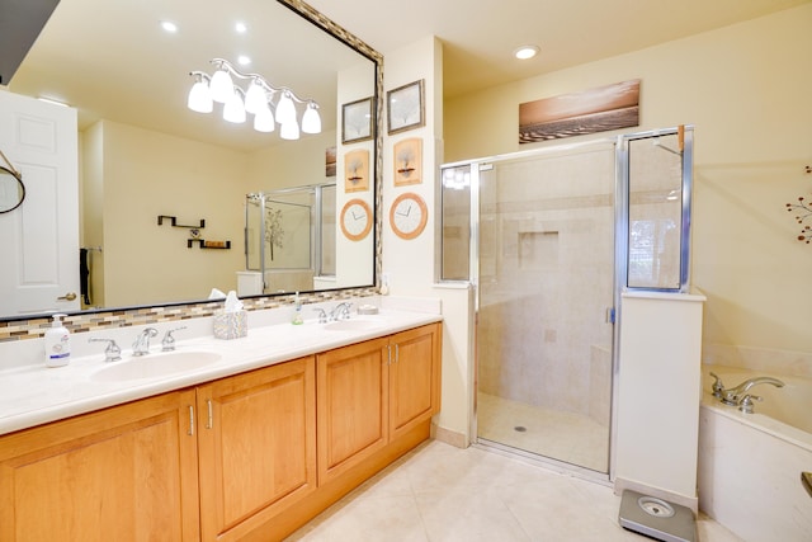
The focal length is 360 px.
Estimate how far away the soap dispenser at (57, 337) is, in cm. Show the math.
Endpoints: (55, 314), (58, 367)
True size ~ 18.7 cm
Size in pixels = sqrt((58 - 55)**2 + (367 - 314)**2) = 53 px
Depth = focal length * true size / size in pixels = 360 * 18.7 / 53 = 127.0 cm
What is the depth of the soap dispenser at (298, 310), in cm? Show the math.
Endpoints: (297, 291), (297, 325)
True size ~ 20.1 cm
Size in pixels = 325 - 291 = 34 px
Depth = focal length * true size / size in pixels = 360 * 20.1 / 34 = 212.8 cm
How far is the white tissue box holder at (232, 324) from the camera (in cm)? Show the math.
Endpoints: (213, 324), (248, 324)
True size ~ 16.7 cm
Size in pixels = 248 - 213 = 35 px
Depth = focal length * true size / size in pixels = 360 * 16.7 / 35 = 171.8 cm
